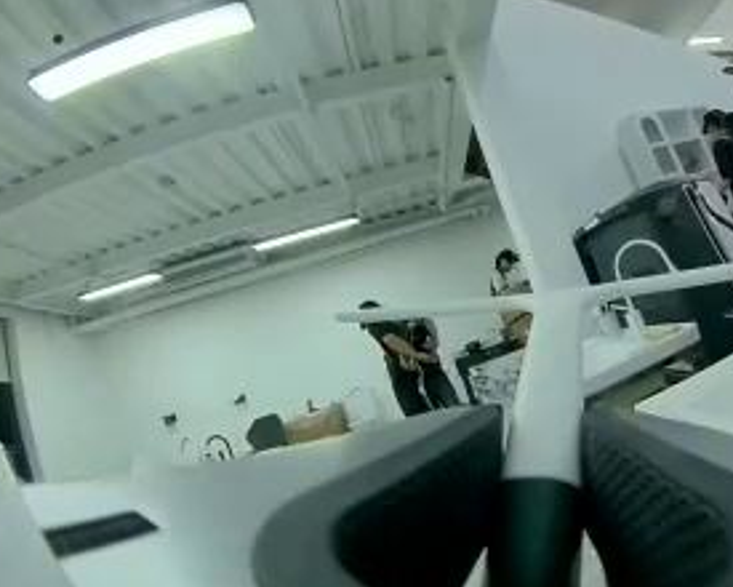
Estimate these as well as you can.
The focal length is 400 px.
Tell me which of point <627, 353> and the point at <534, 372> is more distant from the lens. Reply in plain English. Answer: Point <627, 353>, by depth.
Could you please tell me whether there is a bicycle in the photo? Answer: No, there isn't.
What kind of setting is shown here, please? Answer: An indoor room with white walls
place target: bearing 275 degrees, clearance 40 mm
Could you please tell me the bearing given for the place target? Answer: 275 degrees
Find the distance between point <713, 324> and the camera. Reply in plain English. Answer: Estimated at 4.0 feet.
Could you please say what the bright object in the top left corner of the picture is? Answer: It is a long ceiling light that is switched on.
